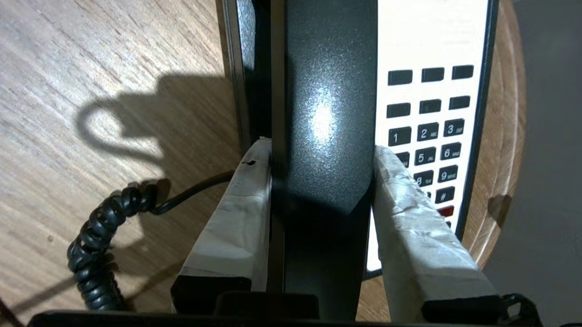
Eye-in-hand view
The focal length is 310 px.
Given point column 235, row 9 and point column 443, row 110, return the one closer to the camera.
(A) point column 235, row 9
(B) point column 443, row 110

A

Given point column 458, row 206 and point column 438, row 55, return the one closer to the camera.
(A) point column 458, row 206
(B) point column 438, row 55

B

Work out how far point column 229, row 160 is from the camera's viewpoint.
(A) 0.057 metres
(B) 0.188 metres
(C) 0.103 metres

B

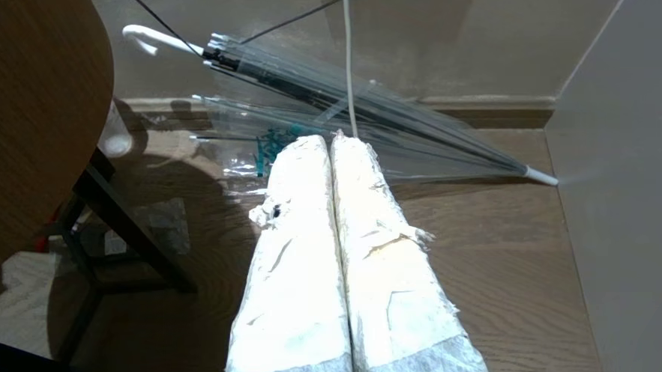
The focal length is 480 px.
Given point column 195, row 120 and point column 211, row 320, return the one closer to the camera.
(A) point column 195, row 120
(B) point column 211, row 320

B

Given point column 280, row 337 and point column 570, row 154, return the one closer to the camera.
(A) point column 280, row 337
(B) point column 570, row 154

A

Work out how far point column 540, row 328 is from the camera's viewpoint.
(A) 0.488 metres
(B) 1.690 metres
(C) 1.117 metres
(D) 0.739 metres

D

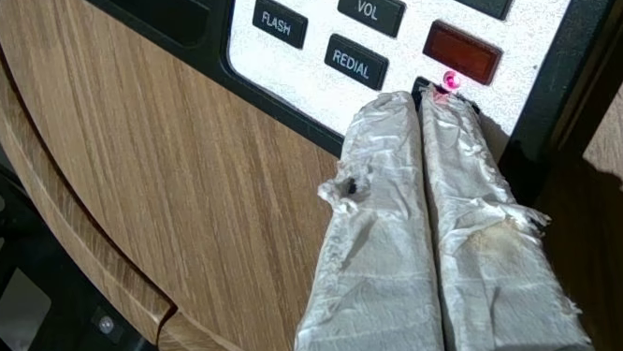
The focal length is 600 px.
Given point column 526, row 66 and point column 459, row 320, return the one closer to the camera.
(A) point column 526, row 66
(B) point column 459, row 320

B

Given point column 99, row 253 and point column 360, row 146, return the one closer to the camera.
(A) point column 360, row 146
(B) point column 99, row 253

A

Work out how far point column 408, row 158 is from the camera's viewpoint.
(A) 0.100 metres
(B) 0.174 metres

A

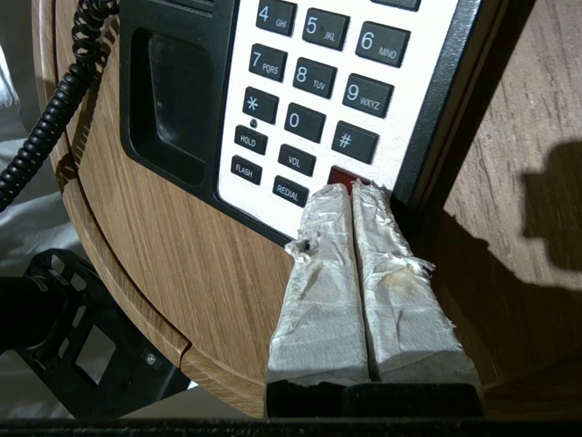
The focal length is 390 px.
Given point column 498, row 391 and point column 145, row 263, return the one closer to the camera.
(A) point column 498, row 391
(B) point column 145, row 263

A

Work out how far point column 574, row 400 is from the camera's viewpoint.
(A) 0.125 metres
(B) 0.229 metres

A

